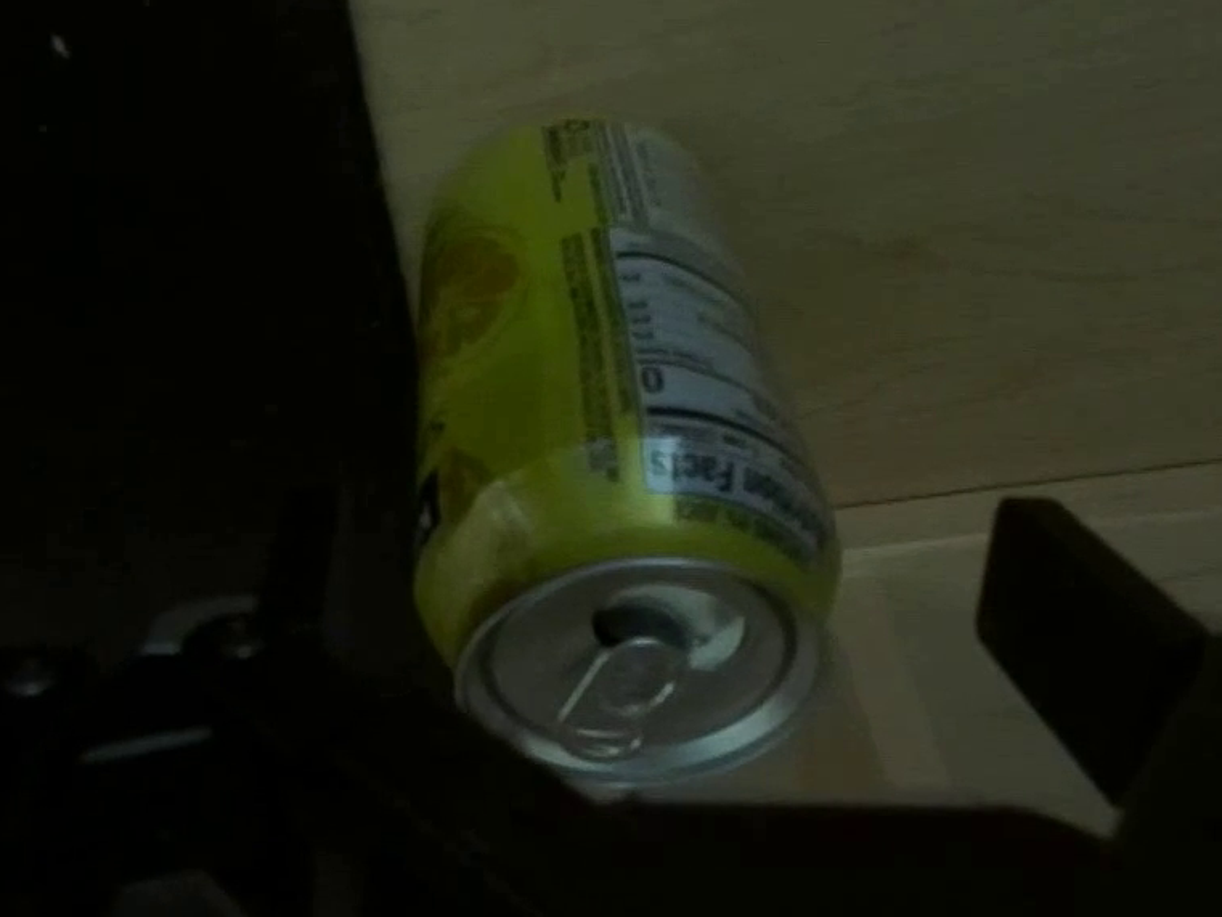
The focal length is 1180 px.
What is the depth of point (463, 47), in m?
0.24
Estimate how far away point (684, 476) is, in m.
0.16
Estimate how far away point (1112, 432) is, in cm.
30.2
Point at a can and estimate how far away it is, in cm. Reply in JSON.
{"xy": [625, 530], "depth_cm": 15.9}
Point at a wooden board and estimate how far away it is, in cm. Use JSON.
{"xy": [1054, 57], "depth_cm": 23.7}
